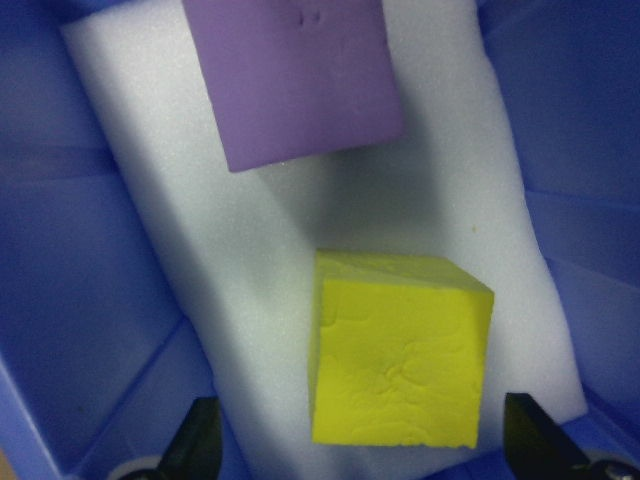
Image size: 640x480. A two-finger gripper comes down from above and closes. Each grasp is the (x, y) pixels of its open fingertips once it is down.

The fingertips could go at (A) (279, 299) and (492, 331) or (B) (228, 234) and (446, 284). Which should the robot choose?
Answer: A

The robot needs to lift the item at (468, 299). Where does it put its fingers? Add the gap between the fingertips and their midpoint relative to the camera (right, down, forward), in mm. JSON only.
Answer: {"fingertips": [[278, 314], [492, 335]], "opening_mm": 88, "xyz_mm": [26, 34, 188]}

